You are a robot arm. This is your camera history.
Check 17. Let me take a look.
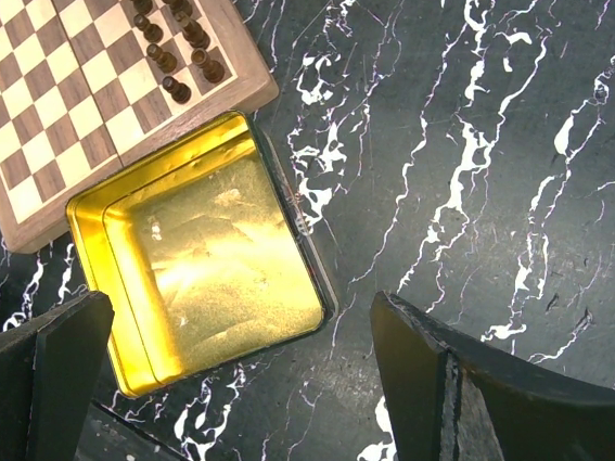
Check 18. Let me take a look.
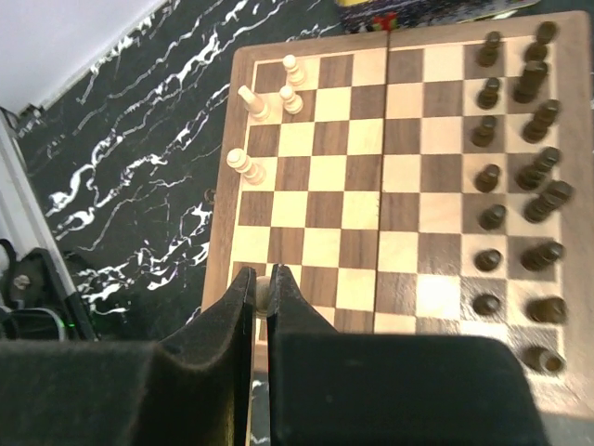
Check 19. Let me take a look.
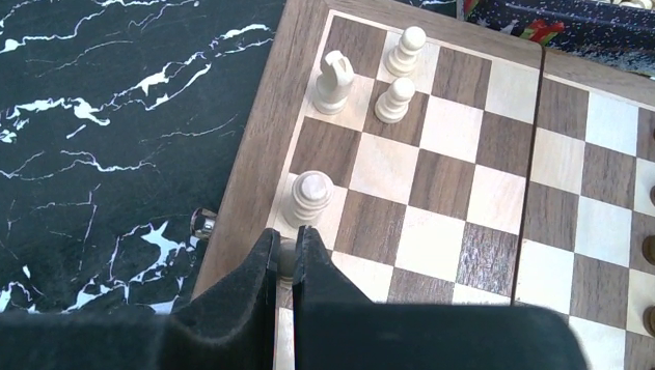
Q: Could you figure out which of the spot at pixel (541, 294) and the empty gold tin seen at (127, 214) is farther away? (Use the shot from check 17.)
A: the empty gold tin seen at (127, 214)
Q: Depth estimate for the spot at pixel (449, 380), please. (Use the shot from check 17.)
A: 91 millimetres
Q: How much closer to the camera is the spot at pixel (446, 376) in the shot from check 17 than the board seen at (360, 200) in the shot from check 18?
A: 226 millimetres
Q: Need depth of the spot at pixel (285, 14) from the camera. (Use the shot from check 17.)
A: 395 millimetres
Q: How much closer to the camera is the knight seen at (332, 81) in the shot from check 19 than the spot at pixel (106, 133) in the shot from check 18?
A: 244 millimetres
